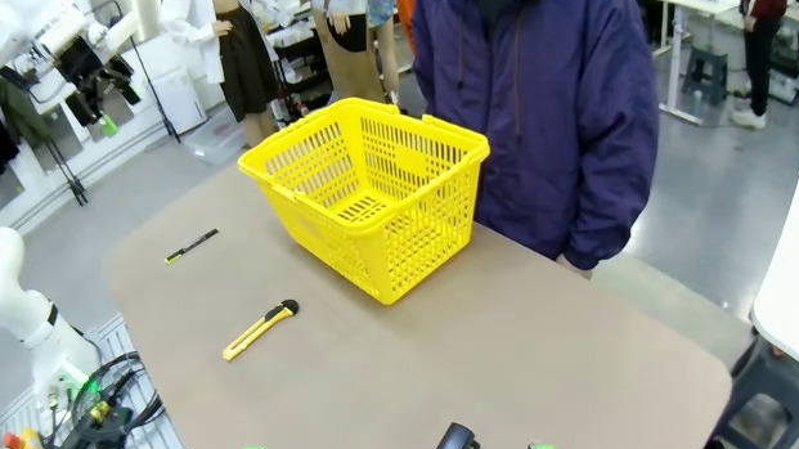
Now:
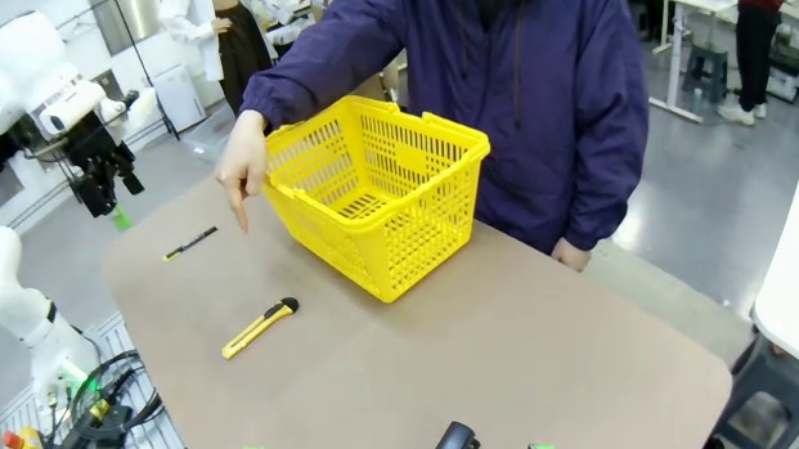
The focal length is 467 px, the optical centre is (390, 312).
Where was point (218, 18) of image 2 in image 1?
[218, 21]
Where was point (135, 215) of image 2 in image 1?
[137, 218]
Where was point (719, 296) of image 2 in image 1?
[719, 298]
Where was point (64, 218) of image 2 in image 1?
[66, 219]
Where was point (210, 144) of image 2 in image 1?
[211, 147]
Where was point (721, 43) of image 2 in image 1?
[720, 45]
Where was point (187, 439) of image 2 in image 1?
[186, 441]
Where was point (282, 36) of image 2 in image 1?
[283, 39]
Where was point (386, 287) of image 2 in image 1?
[386, 289]
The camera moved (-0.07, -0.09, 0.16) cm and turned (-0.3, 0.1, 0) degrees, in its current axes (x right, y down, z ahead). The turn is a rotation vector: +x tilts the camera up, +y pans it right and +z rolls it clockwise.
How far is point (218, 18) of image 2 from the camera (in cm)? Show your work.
Same point in image 1: (218, 21)
Lens distortion: too large to triangulate
Estimated depth: about 188.5 cm
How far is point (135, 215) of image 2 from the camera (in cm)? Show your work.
Same point in image 1: (137, 218)
Lens distortion: too large to triangulate
Estimated depth: about 295.3 cm
